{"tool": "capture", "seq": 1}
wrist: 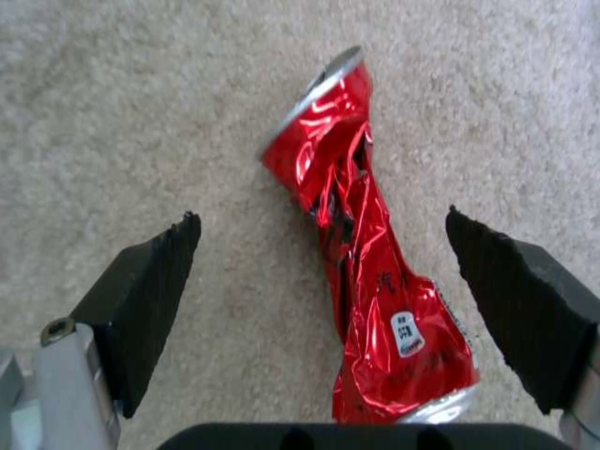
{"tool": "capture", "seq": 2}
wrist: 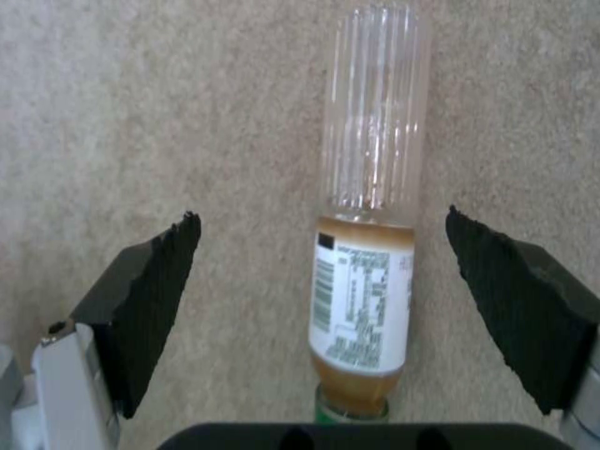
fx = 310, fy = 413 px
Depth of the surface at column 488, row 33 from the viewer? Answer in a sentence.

Its depth is about 163 mm.

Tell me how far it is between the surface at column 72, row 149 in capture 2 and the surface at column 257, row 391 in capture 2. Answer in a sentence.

They're about 243 mm apart.

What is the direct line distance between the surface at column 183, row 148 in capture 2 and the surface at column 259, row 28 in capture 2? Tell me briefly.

90 mm or so.

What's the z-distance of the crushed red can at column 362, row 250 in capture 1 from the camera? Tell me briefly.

Looks like 112 mm.

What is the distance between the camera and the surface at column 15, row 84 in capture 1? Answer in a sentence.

The depth is 128 mm.

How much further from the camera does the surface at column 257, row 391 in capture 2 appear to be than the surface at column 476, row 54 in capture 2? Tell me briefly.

54 mm farther.

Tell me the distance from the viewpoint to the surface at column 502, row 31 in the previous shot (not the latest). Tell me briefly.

Maybe 167 mm.

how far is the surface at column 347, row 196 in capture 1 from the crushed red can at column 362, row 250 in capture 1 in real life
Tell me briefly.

Just about 16 mm.

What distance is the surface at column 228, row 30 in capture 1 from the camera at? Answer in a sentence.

It's roughly 144 mm from the lens.

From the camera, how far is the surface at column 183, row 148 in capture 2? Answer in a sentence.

The camera is 241 mm from the surface at column 183, row 148 in capture 2.

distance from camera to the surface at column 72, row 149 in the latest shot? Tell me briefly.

About 287 mm from the camera.

